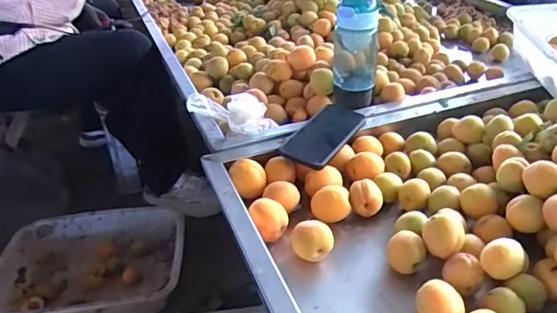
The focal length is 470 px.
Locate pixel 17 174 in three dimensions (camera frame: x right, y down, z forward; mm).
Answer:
(-801, 55, 1545)

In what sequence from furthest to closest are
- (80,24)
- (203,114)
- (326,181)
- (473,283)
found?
(80,24), (203,114), (326,181), (473,283)

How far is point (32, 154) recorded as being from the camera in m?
1.640

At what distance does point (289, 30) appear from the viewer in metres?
1.197

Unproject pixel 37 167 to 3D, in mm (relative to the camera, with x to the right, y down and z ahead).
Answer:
(-752, 33, 1565)

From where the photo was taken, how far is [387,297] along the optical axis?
0.549 meters

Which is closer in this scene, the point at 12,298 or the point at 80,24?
the point at 12,298

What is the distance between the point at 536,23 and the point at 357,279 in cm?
73.1

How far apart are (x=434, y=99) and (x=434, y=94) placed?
12mm

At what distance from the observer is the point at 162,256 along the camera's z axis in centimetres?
122.9

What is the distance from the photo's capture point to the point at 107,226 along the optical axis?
4.104 ft

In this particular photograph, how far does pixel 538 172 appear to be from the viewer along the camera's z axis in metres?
0.571

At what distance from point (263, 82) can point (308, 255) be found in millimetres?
451

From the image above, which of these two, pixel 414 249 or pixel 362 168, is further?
pixel 362 168

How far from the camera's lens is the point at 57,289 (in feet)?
3.745

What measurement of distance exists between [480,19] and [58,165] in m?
1.433

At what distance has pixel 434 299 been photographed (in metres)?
0.494

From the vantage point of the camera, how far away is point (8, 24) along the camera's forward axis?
1161 mm

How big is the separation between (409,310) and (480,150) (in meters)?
0.335

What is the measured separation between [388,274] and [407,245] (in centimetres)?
4.5

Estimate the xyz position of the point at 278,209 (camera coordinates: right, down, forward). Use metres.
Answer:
(0.001, 0.068, 0.613)

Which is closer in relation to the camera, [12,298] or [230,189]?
[230,189]

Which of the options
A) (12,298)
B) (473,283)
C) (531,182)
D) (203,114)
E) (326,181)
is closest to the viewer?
(473,283)
